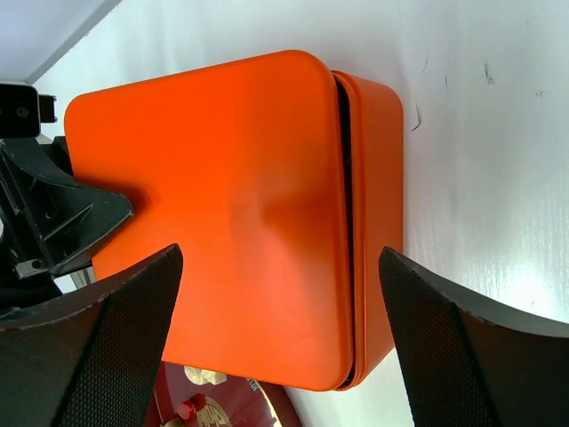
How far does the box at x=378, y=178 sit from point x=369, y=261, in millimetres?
46 millimetres
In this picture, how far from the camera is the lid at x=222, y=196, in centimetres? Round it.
19 centimetres
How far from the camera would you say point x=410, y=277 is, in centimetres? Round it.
11 centimetres
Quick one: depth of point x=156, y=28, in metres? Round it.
0.37 metres
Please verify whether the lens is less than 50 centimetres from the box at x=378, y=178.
Yes
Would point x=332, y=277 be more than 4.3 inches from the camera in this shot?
Yes
